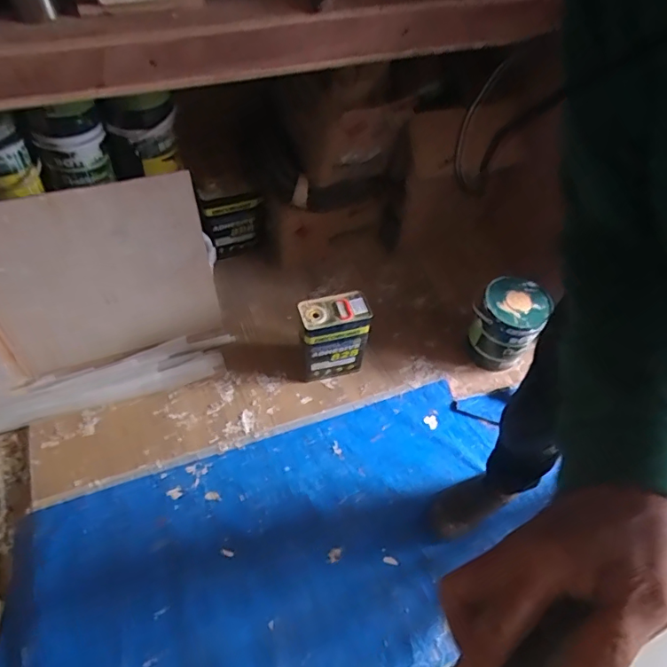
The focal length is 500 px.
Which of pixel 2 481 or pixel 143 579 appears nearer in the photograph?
pixel 143 579

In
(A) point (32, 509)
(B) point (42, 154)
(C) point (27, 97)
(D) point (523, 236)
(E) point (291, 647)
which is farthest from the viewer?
(D) point (523, 236)

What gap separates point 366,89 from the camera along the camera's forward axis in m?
1.285

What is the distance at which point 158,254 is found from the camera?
1.279 metres

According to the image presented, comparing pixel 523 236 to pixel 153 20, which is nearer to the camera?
pixel 153 20

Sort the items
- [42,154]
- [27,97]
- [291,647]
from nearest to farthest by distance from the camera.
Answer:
[27,97] → [291,647] → [42,154]

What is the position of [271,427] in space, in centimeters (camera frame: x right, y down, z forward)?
(-16.0, 24.6, 129.0)

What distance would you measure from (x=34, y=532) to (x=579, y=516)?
3.977 ft

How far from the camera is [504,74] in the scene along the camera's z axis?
130.6cm

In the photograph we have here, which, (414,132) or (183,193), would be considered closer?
(183,193)

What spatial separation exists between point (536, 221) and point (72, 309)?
131.3 cm

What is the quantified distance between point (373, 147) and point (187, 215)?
0.524 meters

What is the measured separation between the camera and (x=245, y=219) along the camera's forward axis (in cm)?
160.4

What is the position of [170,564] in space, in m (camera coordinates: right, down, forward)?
(-0.353, 0.501, 1.075)

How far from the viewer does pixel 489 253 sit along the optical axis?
5.009 ft

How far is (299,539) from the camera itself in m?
1.126

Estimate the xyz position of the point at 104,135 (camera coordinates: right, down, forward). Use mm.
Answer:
(-608, -526, 1316)

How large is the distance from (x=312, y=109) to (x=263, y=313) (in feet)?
1.967

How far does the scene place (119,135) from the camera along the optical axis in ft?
4.378

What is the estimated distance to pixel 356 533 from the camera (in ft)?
3.757

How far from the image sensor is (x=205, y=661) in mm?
979

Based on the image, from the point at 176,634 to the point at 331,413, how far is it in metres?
0.599

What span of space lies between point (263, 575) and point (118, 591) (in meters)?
0.301
